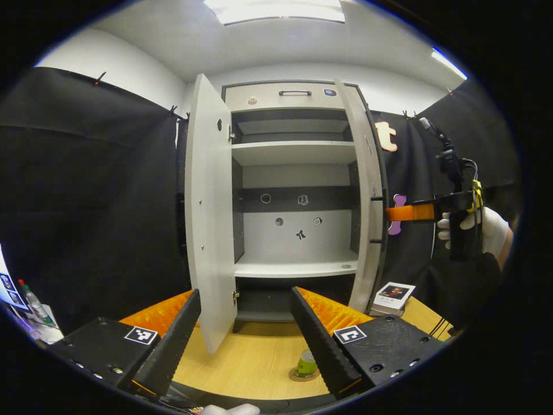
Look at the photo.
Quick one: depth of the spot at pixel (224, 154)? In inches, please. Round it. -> approx. 18 in
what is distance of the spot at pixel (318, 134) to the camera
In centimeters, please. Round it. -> approx. 75 cm
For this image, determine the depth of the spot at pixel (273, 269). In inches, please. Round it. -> approx. 22 in
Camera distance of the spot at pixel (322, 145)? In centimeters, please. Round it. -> approx. 52 cm
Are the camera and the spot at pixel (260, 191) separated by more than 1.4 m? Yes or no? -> no
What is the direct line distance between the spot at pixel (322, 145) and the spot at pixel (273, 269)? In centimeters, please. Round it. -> approx. 46 cm
